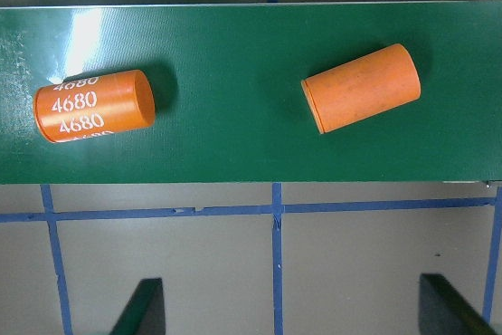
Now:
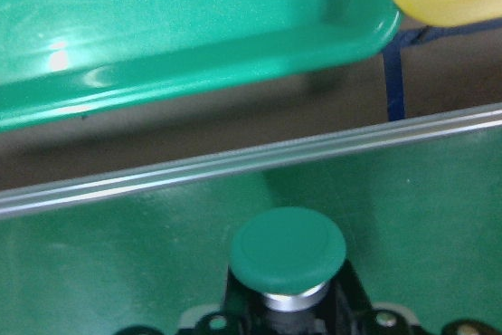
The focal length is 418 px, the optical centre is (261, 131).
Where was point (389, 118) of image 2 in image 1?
hidden
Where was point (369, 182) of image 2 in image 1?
[227, 27]
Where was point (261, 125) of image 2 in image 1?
hidden
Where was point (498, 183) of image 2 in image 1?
[301, 41]
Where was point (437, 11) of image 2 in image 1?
out of view
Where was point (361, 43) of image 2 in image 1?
out of view
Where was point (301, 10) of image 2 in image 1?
out of view
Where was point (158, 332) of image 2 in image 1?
on the gripper
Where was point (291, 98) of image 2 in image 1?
out of view
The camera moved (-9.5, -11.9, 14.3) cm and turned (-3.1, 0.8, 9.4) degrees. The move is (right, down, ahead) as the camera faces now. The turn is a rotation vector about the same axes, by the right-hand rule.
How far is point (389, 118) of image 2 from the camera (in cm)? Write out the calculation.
Same point in image 1: hidden, so can't triangulate
Depth ≈ 25.1 cm
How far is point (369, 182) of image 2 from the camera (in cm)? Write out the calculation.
Same point in image 1: (227, 27)
Lens distortion: small
Corrected for the turn = (227, 27) rotated by (3.1, -0.8, -9.4) degrees = (202, 10)
Parallax in y = 10 − 182 = -172 px
Pixels from centre = 10 − 131 = -121 px
Depth = (focal length × move down − pixels from centre × move ahead) ÷ parallax = (418 × (-11.9) − (-121) × 14.3) ÷ (-172) = (-4974.2 − (-1730.3)) ÷ (-172) = -3243.9 ÷ (-172) = 18.9 cm
